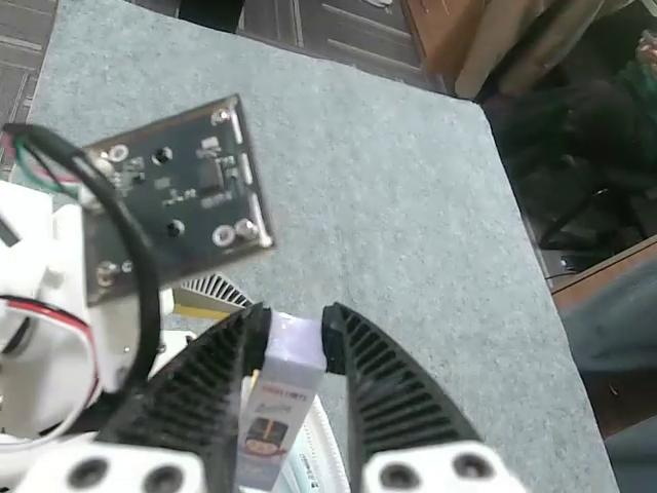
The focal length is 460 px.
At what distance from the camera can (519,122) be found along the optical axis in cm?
168.6

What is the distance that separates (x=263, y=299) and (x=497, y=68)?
1.744 m

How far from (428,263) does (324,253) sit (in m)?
0.130

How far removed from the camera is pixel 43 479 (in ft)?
0.225

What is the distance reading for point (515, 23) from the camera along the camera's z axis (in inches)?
63.03

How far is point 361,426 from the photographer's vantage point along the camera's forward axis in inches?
3.45

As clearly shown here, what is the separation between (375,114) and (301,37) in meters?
1.271

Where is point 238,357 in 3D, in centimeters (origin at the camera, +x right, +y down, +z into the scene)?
(-1.9, 2.6, 10.7)

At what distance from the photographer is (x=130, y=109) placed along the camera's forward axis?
0.466 meters

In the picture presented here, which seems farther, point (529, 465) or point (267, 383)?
point (529, 465)

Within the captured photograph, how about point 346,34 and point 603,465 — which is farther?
point 346,34

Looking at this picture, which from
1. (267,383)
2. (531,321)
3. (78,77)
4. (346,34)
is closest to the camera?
(267,383)

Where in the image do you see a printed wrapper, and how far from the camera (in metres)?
(275, 396), 0.127 metres

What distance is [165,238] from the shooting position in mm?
126

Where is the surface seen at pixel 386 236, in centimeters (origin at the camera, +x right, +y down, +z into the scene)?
(7.2, -0.7, 52.5)

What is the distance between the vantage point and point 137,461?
2.84 inches

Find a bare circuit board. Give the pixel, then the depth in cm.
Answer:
(169, 195), 12.8 cm

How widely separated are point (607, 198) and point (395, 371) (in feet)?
5.990

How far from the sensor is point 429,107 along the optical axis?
0.679m
